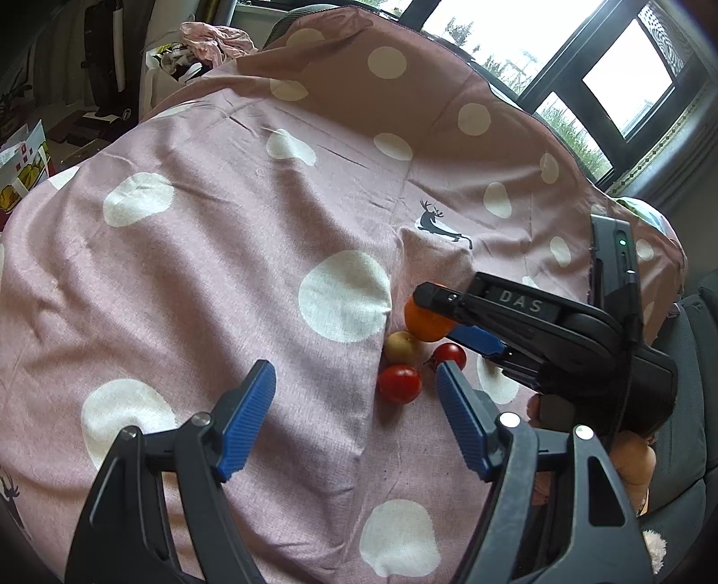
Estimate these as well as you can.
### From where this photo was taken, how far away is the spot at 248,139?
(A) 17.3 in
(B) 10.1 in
B

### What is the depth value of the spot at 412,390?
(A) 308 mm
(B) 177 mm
B

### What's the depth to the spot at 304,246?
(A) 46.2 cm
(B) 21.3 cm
B

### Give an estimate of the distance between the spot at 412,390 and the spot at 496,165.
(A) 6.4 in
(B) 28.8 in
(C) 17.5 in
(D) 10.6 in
C

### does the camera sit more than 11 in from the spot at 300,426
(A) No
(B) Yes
A

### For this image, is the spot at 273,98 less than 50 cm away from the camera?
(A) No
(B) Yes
B

